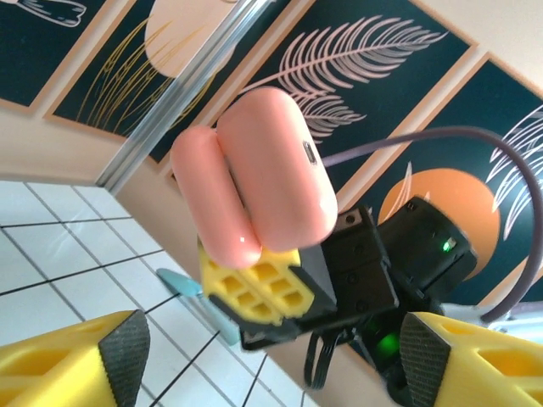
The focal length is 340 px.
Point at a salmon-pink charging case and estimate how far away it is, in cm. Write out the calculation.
Position in the image: (253, 181)
Edges: (225, 113), (281, 251)
Size in pixels = sqrt((281 - 225)^2 + (251 - 113)^2) = 149 px
Physical size ≈ 5.5 cm
Distance = focal length * physical size / size in pixels = 340 * 5.5 / 149 = 12.6 cm
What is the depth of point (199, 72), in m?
0.740
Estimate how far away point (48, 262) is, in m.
0.445
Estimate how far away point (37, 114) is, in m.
0.524
